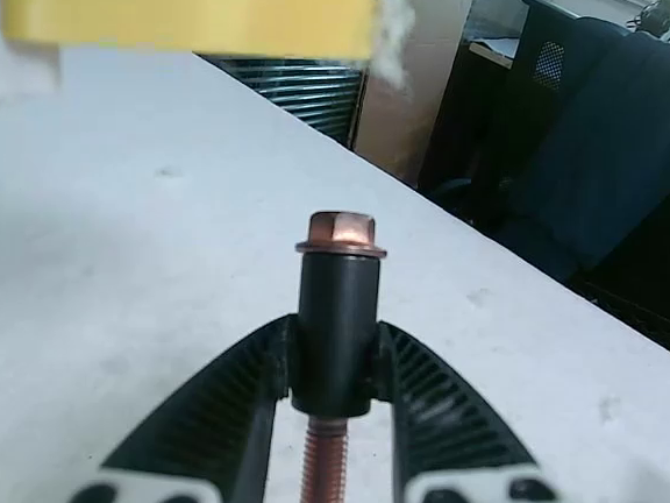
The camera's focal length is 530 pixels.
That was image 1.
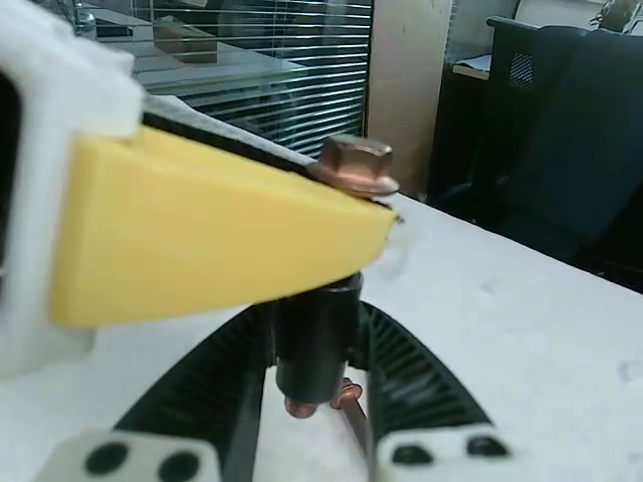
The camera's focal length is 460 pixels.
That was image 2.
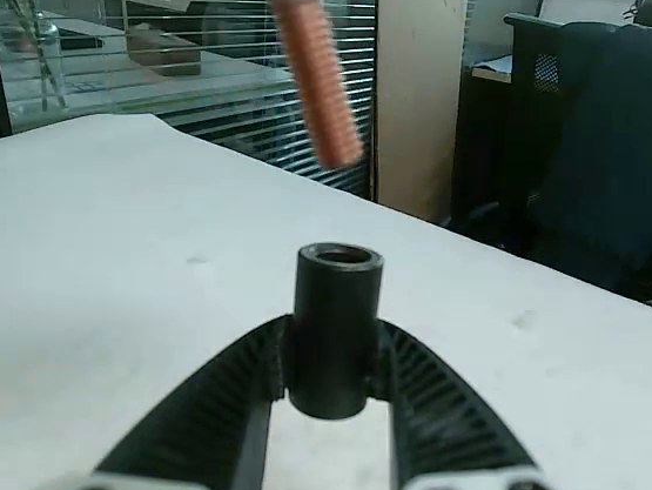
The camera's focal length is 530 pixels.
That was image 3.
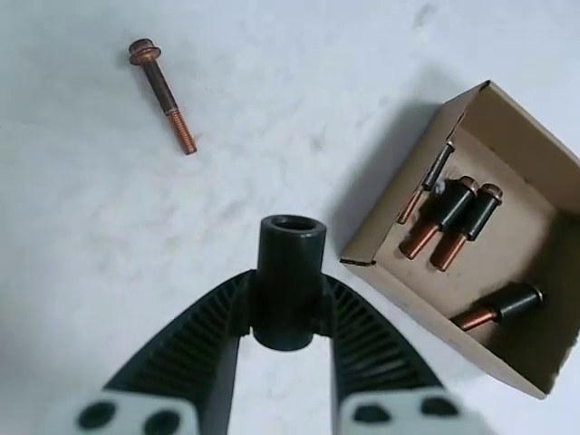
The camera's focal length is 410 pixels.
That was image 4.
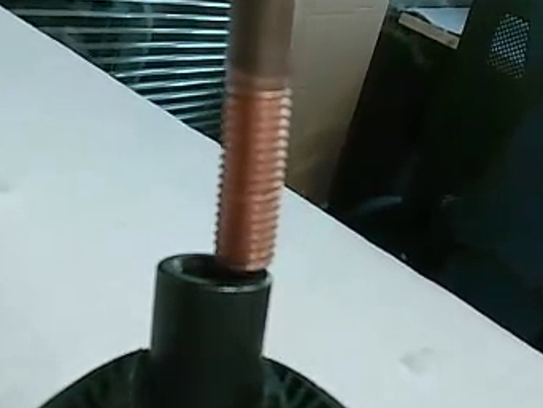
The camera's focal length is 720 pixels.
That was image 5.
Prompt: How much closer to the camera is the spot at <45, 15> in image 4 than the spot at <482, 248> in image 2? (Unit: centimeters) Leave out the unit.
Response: 17

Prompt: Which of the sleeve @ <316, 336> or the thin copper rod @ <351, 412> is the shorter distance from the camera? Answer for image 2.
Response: sleeve

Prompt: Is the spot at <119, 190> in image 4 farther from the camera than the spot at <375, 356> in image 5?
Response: no

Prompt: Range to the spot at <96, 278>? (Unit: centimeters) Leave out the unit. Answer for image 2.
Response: 6

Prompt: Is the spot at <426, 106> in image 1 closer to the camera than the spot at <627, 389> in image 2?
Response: no

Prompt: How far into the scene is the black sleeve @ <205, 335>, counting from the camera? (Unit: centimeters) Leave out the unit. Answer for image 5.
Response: 11

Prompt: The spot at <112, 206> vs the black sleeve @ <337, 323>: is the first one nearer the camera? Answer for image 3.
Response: no

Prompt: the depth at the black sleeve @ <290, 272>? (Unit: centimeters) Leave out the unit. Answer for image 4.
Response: 11

